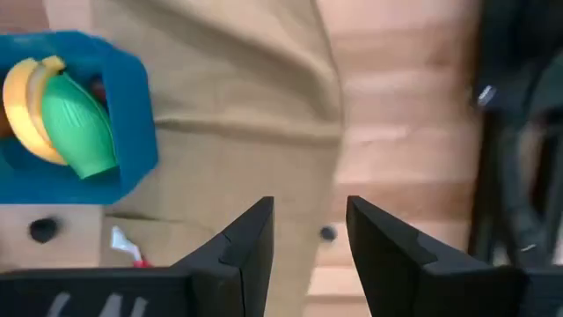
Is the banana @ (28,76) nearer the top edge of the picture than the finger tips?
yes

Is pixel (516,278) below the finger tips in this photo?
yes

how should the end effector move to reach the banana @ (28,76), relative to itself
left by 21.4 centimeters / up by 3.9 centimeters / forward by 13.5 centimeters

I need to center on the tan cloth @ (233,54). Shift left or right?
left

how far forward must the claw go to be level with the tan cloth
17.5 centimeters

